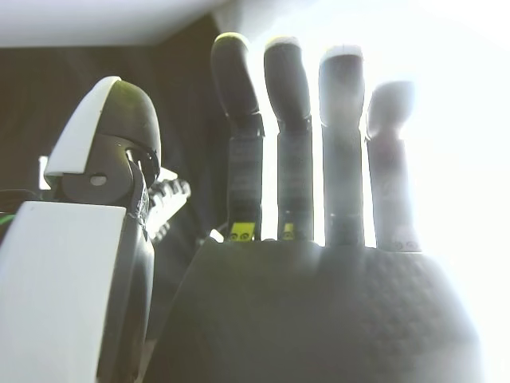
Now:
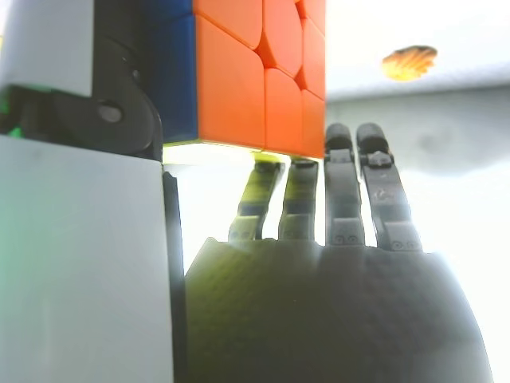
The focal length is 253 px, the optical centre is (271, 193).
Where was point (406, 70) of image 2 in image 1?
out of view
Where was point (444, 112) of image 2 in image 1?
out of view
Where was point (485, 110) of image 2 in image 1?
out of view
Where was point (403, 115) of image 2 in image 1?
out of view
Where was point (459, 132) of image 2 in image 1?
out of view
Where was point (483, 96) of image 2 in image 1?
out of view
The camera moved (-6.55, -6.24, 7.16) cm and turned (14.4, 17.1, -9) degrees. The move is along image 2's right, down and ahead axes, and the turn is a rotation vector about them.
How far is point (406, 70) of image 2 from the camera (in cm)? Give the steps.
Match in image 1: out of view, so can't triangulate
Depth by eye ≈ 22.8 cm
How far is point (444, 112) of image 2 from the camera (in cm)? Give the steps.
Match in image 1: out of view, so can't triangulate
Depth by eye ≈ 34.1 cm
